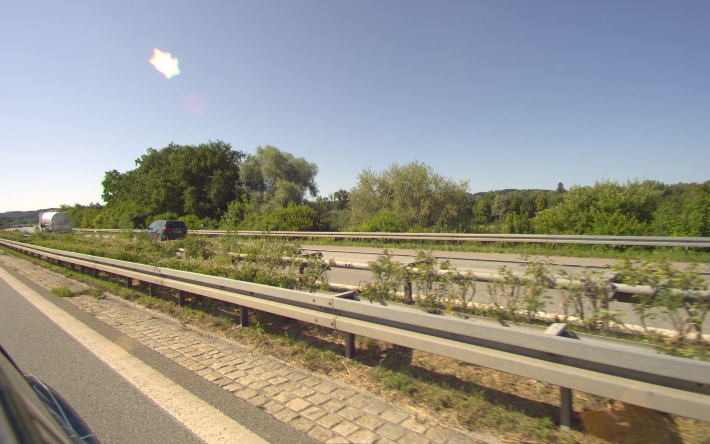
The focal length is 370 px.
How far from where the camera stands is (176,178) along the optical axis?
5862 cm

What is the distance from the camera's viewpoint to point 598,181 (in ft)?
67.2

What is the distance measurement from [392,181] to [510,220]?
14.7m

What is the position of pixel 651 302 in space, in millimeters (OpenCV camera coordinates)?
(2394, 634, 2929)

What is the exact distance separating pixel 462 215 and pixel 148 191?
1997 inches

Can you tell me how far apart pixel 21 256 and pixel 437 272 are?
22411 millimetres

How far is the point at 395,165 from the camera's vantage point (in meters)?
35.7

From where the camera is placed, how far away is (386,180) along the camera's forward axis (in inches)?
1407

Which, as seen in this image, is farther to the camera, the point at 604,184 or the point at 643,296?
the point at 604,184

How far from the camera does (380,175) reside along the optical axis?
1440 inches

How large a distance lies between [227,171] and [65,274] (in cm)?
4727

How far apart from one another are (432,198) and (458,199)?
7.57ft

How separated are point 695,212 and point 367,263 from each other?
668 inches

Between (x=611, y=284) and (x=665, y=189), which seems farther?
(x=665, y=189)

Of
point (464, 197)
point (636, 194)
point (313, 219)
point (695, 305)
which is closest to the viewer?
point (695, 305)

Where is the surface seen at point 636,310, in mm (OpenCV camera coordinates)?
(2192, 664, 2818)

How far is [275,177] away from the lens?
55089 millimetres

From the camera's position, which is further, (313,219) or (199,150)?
(199,150)

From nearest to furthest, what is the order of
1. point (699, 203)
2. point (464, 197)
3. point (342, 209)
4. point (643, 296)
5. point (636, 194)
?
point (643, 296) < point (699, 203) < point (636, 194) < point (464, 197) < point (342, 209)

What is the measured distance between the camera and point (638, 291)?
9.53 ft

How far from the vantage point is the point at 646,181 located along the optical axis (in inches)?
815

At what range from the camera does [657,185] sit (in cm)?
1994

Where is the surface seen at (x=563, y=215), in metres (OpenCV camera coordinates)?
(12.45, -0.32, 21.50)
